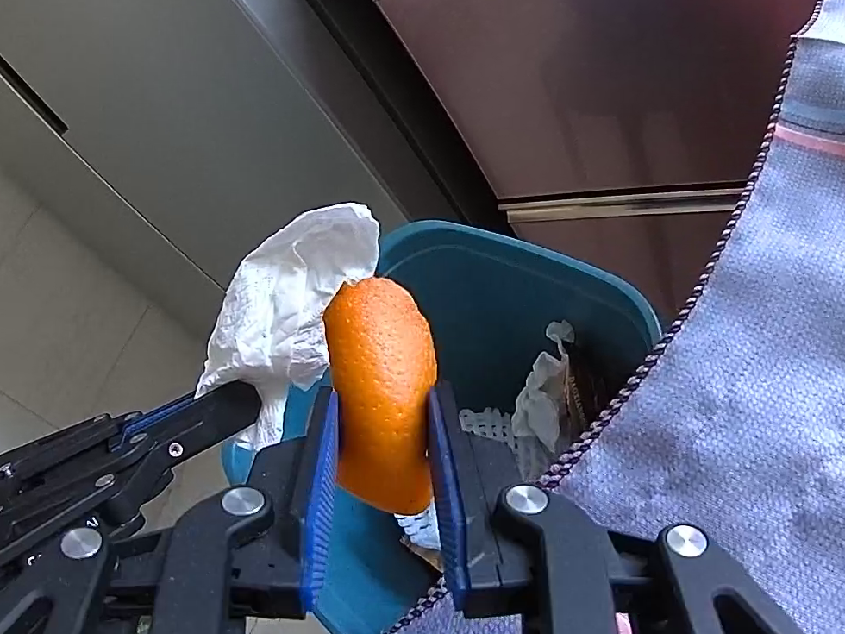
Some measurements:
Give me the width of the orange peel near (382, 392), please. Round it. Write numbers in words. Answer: Two centimetres
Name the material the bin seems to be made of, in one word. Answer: Plastic
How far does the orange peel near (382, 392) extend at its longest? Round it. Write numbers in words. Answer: Six centimetres
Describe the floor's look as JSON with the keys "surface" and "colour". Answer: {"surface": "tiles", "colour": "beige-grey"}
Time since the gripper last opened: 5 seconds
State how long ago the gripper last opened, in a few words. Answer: 5 seconds ago
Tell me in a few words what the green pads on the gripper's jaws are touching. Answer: The pads are blue; they're touching orange peel.
